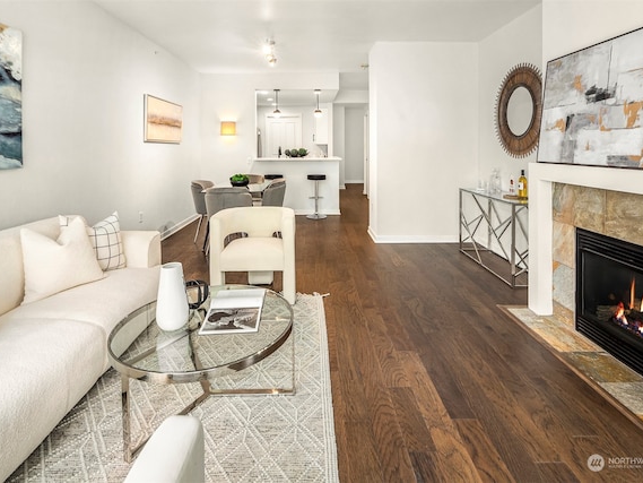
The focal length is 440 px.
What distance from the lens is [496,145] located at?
17.3ft

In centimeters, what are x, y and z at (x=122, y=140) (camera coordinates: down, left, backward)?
(-109, 215, -474)

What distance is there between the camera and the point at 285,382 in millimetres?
2349

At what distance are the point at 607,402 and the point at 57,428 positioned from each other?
2.52 m

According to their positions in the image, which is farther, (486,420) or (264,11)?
(264,11)

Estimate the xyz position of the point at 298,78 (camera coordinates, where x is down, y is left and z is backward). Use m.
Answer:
(-2.86, 0.40, -7.79)

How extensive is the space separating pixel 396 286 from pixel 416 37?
10.6 ft

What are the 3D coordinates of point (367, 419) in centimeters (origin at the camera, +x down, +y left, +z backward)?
(81, -21, -202)

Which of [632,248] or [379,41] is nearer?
[632,248]

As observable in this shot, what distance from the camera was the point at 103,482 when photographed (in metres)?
1.61

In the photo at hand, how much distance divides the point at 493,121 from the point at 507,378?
3786 millimetres

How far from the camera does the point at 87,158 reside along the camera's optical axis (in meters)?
4.00

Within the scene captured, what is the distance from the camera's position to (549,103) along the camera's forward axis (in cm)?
303

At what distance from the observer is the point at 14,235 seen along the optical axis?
8.05 feet

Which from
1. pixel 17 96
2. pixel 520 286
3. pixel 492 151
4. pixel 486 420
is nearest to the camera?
pixel 486 420

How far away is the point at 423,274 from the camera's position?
4.44 metres

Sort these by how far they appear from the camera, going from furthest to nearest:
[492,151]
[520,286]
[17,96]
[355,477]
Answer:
[492,151] > [520,286] > [17,96] > [355,477]

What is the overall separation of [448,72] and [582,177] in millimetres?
3500

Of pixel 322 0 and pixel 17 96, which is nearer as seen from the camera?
pixel 17 96

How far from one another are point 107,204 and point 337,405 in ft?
11.2

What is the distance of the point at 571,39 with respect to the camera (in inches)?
112

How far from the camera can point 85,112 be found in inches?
155

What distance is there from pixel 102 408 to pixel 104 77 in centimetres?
344
